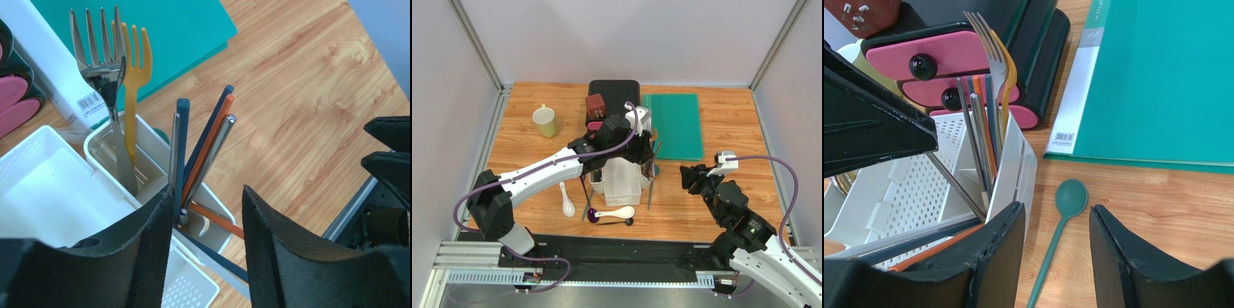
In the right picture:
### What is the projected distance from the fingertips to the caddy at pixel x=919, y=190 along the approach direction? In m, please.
0.149

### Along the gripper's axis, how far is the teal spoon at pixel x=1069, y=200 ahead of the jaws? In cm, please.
12.8

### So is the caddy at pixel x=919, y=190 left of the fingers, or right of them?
left

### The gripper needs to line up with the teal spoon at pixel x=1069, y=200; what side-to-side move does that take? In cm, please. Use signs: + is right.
1.6

